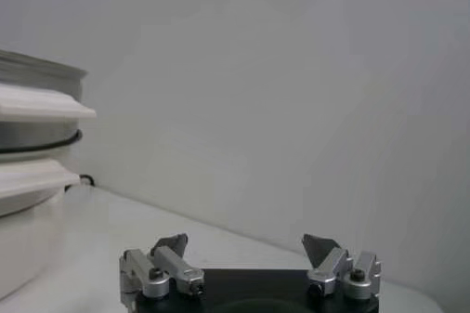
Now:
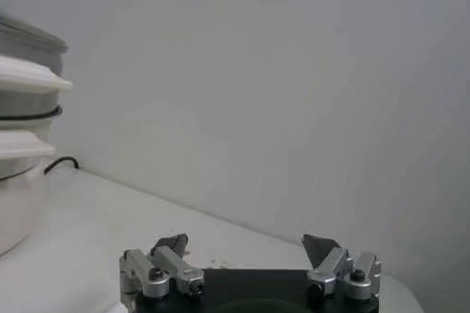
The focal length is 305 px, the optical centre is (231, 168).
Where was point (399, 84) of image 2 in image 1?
[420, 94]
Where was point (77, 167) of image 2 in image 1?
[93, 184]
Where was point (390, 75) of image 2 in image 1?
[410, 85]
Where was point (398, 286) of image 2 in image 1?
[425, 301]
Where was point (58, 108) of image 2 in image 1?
[78, 132]
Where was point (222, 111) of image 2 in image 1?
[238, 126]
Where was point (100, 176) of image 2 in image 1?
[116, 193]
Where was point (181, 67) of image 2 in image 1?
[195, 83]
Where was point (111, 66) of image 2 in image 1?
[125, 84]
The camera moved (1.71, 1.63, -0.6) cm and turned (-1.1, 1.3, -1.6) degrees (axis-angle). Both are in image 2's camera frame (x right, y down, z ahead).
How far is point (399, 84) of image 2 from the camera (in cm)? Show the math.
Same point in image 1: (420, 94)
Lens distortion: small
Corrected for the turn = (420, 94) rotated by (1.1, -1.3, 1.6) degrees = (413, 94)
Disparity in x = 413 − 399 = 14 px
Pixels from centre = 413 − 231 = 182 px
Depth = (focal length × move right − pixels from centre × move ahead) ÷ disparity = (305 × 1.71 − 182 × (-0.6)) ÷ 14 = (521.55 − (-109.2)) ÷ 14 = 630.75 ÷ 14 = 45.1 cm
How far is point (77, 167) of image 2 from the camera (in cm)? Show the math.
Same point in image 1: (93, 184)
Lens distortion: small
Corrected for the turn = (93, 184) rotated by (1.1, -1.3, 1.6) degrees = (84, 174)
Disparity in x = 84 − 77 = 7 px, too small to triangulate
Depth by eye ≈ 60.9 cm
